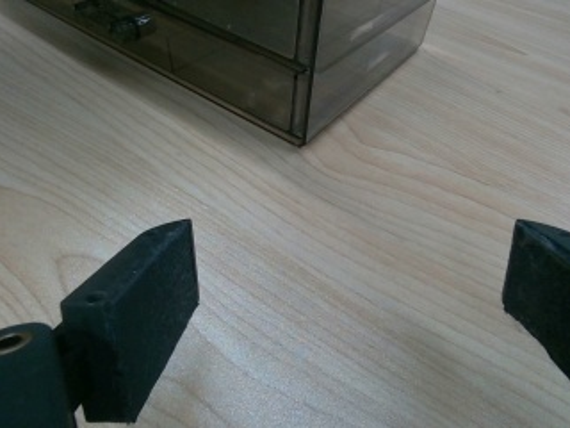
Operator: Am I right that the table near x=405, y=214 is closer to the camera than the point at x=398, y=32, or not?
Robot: Yes
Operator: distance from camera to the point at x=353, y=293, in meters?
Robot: Roughly 0.127 meters
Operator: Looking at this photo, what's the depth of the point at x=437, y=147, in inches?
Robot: Roughly 7.0 inches
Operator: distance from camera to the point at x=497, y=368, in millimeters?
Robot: Roughly 113 millimeters
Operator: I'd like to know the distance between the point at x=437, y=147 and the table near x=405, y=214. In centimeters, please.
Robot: Roughly 5.0 centimeters
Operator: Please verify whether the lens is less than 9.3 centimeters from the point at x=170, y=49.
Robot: No
